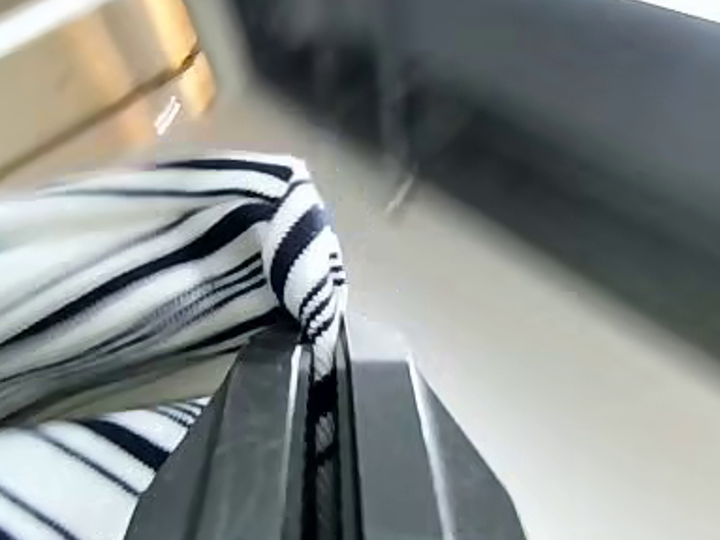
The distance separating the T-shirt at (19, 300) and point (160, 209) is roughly 3.2 cm.
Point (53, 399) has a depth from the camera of 10.9 cm.
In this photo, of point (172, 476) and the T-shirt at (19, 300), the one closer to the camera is point (172, 476).
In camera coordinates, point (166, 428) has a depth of 9.9 cm.
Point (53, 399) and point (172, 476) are 6.0 cm apart.
